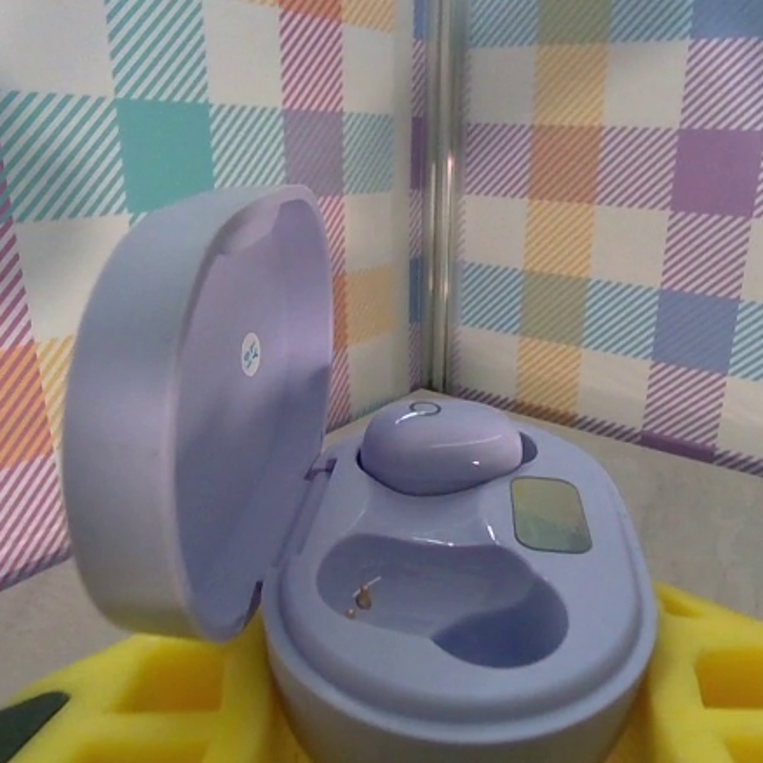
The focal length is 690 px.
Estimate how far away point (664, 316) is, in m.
0.795
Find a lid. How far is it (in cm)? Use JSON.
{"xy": [154, 403], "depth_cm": 4.8}
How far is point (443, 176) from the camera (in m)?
0.875
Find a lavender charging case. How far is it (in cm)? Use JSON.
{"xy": [462, 633], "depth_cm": 6.8}
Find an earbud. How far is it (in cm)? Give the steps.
Location: (424, 446)
Edges: (361, 448), (521, 448)
Apparent span = 521 - 361 = 160 px
True span: about 2.1 cm
Distance from the camera = focal length * true span / apparent span = 690 * 2.1 / 160 = 9.1 cm
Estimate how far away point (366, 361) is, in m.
0.853
